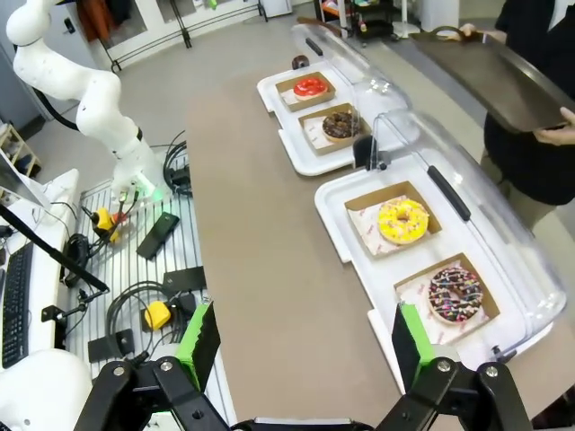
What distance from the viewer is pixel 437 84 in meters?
2.250

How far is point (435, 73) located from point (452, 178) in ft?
8.060

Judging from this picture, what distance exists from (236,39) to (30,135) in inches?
121.70

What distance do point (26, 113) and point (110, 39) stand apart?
1.644 metres

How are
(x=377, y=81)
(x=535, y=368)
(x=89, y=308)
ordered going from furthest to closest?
(x=89, y=308)
(x=377, y=81)
(x=535, y=368)

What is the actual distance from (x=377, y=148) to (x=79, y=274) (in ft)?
2.283

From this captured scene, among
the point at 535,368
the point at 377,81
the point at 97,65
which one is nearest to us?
the point at 535,368

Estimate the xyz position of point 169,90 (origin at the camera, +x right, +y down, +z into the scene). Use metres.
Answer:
(-1.193, -1.284, 2.839)

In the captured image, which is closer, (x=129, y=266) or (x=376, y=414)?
(x=376, y=414)

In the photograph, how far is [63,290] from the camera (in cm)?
82.9

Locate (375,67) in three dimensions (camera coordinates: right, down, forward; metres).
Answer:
(0.185, -0.346, 0.658)

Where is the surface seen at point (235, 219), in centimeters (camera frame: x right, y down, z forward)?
(-11.9, -0.6, 68.1)

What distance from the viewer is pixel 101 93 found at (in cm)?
70.3

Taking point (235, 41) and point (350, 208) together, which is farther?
point (235, 41)

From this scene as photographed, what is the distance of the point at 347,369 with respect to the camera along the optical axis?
18.62 inches

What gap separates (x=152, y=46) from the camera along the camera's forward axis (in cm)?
355.0

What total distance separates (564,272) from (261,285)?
5.098ft

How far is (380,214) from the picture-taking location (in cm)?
58.7

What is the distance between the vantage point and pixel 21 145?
242.1 cm

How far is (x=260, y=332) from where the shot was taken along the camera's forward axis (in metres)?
0.533

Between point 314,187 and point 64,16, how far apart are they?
12.491 feet

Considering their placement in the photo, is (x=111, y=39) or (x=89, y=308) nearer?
(x=89, y=308)

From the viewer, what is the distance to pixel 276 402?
45.9 cm
